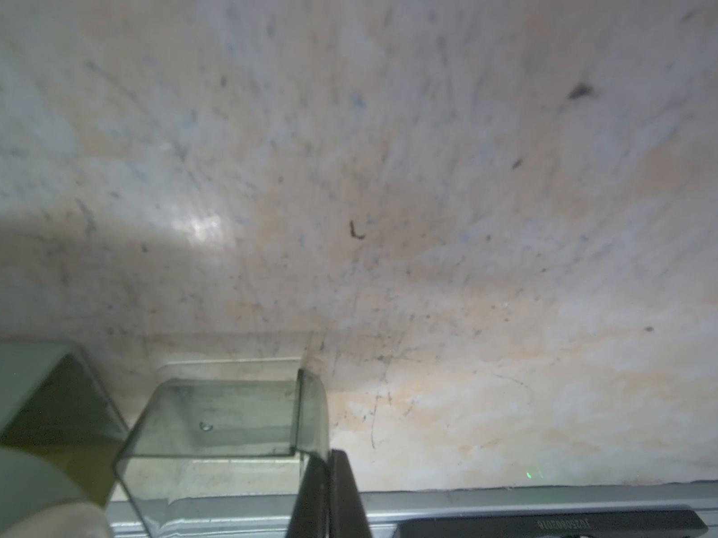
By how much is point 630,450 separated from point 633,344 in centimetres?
8.3

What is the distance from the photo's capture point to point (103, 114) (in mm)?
52

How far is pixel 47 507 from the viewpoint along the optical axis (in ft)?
0.182

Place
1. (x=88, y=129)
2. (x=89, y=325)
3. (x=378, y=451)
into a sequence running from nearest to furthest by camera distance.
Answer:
(x=88, y=129) → (x=89, y=325) → (x=378, y=451)

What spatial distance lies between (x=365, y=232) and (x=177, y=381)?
0.075 meters

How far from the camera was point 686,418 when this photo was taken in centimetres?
14.2

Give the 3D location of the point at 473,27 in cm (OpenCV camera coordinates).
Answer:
(1.9, -3.8, 5.5)

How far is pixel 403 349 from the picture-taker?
0.096 m

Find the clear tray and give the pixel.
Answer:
[212,418]

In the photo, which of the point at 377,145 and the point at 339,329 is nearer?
the point at 377,145

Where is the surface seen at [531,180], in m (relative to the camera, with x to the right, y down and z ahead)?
(0.038, -0.018, 0.072)

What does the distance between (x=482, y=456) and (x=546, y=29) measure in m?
0.148

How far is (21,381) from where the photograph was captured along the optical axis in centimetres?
6.7

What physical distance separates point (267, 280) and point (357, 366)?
0.138ft

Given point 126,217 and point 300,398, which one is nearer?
point 126,217

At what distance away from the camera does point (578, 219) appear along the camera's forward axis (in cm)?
7.9

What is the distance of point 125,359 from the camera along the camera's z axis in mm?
83

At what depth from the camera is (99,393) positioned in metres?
0.086
